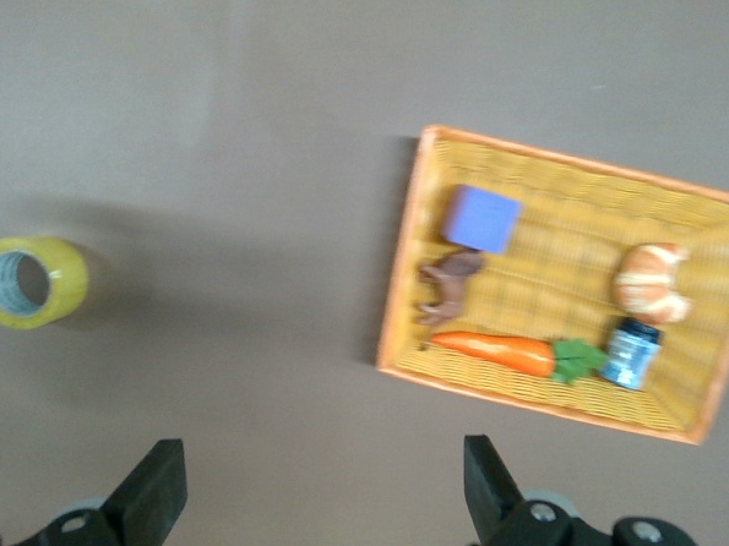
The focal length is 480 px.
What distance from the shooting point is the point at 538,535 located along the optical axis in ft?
0.318

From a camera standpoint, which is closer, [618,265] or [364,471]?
[618,265]

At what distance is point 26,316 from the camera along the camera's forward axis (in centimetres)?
51.5

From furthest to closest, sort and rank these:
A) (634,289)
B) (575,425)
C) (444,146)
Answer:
(575,425) > (634,289) > (444,146)

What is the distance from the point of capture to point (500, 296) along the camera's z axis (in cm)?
58.9

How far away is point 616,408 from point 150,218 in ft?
2.022

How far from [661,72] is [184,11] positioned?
0.568 m

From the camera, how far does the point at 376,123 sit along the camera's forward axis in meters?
0.568

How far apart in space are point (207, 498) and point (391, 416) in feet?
0.898

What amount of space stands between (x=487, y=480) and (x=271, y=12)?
0.581m

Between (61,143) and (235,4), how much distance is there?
27.4 centimetres

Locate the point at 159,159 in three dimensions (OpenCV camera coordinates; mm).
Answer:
(-252, -140, 578)

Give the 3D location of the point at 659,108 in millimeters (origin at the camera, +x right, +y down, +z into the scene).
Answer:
(351, -196, 562)

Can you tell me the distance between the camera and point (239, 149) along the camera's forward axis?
22.63 inches

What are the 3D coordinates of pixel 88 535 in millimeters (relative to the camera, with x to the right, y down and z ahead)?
(-58, 55, 98)

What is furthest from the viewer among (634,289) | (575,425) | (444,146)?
(575,425)

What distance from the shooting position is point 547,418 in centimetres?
61.2

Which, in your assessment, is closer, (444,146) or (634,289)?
(444,146)

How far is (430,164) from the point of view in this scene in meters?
0.514

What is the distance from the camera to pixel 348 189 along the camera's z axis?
1.897ft

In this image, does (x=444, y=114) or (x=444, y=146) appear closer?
(x=444, y=146)

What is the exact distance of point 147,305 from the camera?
601 millimetres

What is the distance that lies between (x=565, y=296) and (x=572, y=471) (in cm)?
23.5
